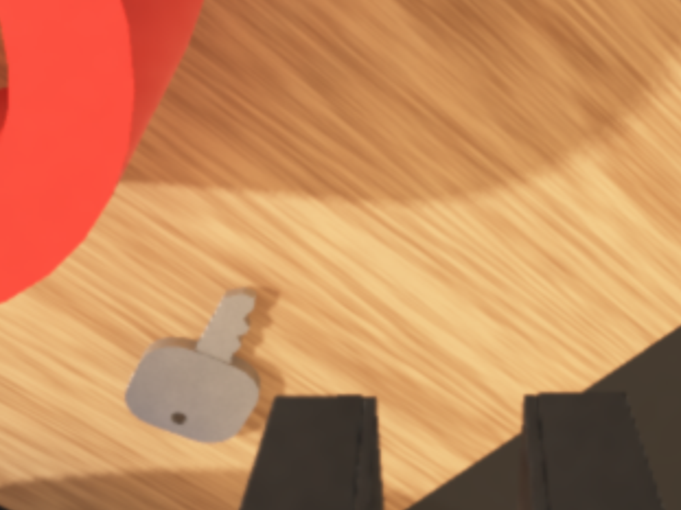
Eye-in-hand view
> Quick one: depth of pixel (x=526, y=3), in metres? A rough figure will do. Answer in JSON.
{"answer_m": 0.18}
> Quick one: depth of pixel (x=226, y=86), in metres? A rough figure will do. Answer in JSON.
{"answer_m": 0.19}
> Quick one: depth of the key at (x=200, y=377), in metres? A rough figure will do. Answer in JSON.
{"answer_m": 0.24}
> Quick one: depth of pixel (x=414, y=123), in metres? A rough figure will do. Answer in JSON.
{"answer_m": 0.19}
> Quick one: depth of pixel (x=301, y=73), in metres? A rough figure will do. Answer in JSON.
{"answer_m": 0.19}
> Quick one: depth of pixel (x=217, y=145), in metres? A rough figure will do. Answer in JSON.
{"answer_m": 0.20}
